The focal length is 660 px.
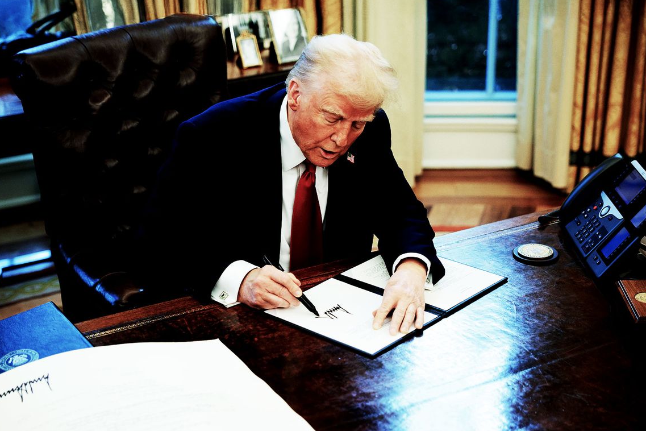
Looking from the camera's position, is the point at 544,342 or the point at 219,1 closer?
the point at 544,342

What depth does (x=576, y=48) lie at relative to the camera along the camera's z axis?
3.73m

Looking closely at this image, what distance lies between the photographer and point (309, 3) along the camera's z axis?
12.1ft

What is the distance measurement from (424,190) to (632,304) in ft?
9.54

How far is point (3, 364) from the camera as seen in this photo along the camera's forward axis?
1.06 meters

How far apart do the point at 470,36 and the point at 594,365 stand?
3636 millimetres

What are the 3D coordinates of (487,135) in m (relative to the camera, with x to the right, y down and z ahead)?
(1.07, -0.52, 4.32)

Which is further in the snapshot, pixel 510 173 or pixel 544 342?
pixel 510 173

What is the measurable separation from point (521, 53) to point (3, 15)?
114 inches

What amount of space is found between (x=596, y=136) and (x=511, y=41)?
0.91 meters

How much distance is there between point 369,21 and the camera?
149 inches

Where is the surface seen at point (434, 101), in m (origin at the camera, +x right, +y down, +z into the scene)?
(0.75, -0.76, 4.46)

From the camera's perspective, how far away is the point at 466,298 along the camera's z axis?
1.36 meters

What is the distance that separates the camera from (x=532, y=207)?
3769mm

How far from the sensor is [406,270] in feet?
4.68

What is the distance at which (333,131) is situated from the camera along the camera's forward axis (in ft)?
5.18

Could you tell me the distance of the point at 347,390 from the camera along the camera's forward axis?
1063mm

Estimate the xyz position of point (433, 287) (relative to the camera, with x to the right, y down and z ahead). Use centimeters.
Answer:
(24, 16, 143)

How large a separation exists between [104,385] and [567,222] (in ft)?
3.82

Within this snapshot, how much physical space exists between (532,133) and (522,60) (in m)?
0.45

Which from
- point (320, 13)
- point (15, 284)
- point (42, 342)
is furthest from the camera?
point (320, 13)

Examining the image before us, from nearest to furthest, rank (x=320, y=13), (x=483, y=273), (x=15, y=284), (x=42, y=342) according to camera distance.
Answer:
(x=42, y=342) < (x=483, y=273) < (x=15, y=284) < (x=320, y=13)

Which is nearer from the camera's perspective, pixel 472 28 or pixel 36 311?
pixel 36 311
